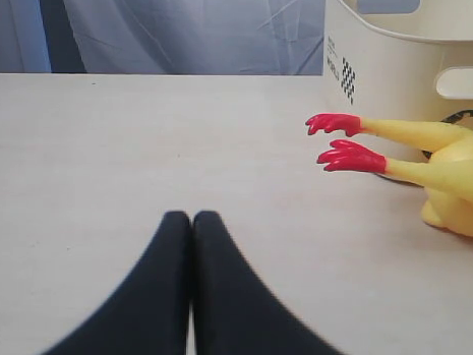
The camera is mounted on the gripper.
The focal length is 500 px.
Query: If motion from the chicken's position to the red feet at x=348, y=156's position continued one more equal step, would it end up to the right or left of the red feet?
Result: left
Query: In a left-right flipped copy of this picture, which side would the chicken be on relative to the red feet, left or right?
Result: left
